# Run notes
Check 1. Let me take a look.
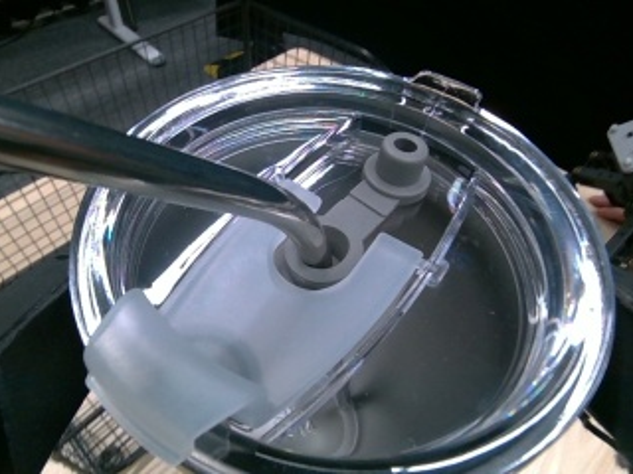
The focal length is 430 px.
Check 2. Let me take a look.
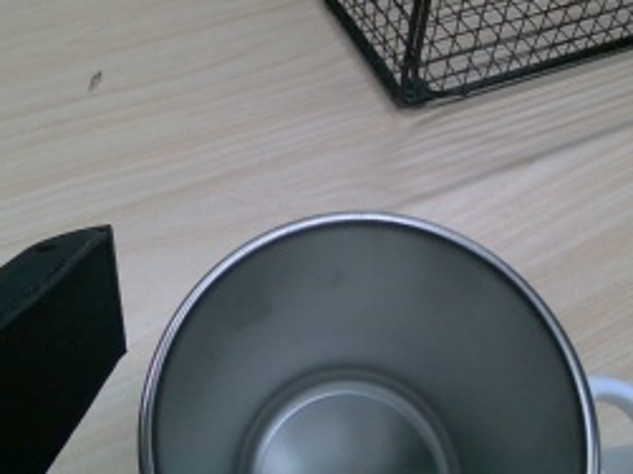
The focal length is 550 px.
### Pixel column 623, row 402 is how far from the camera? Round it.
Estimated at 11 centimeters.

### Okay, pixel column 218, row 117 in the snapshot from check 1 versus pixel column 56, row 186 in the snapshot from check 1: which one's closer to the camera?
Pixel column 218, row 117 in the snapshot from check 1, I think.

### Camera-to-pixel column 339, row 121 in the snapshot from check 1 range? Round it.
The camera is 11 centimeters from pixel column 339, row 121 in the snapshot from check 1.

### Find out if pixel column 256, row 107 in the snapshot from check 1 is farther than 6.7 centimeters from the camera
Yep

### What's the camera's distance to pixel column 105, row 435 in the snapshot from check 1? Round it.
Approximately 29 centimeters.

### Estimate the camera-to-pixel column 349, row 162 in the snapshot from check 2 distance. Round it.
Depth: 27 centimeters.

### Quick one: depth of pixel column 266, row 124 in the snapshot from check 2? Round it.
I'd estimate 28 centimeters.

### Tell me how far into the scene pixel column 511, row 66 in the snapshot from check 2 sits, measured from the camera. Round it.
Its depth is about 30 centimeters.

